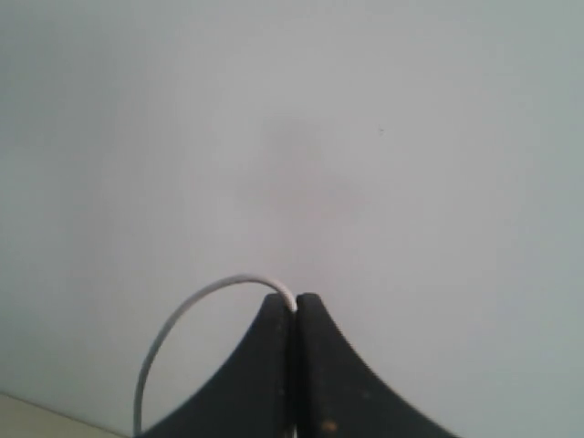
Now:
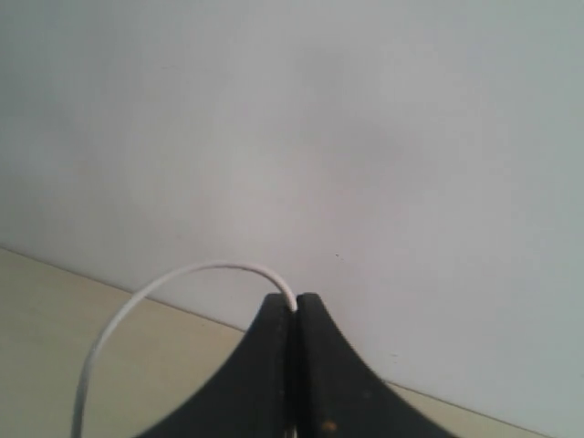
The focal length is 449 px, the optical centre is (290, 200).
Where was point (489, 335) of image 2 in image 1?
out of view
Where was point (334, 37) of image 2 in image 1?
[292, 219]
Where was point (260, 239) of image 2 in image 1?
hidden
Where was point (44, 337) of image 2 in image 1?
out of view
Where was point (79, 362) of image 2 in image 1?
out of view
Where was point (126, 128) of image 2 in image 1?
[109, 282]
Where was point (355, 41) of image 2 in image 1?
[309, 223]
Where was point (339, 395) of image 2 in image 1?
on the gripper
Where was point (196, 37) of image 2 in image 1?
[176, 212]
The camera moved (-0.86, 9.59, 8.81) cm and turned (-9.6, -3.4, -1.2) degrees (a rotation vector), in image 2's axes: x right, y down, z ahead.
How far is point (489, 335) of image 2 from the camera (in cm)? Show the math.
Same point in image 1: out of view, so can't triangulate
Estimated depth ≈ 51.1 cm
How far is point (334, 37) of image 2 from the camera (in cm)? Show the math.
Same point in image 1: (292, 219)
Lens distortion: small
Corrected for the turn = (292, 219) rotated by (9.6, 3.4, 1.2) degrees = (319, 144)
Shift in y = 144 − 37 = 107 px
Pixels from centre = 144 − 200 = -56 px
Depth = (focal length × move down − pixels from centre × move ahead) / shift = (449 × 9.59 − (-56) × 8.81) / 107 = (4305.91 − (-493.36)) / 107 = 4799.27 / 107 = 44.9 cm
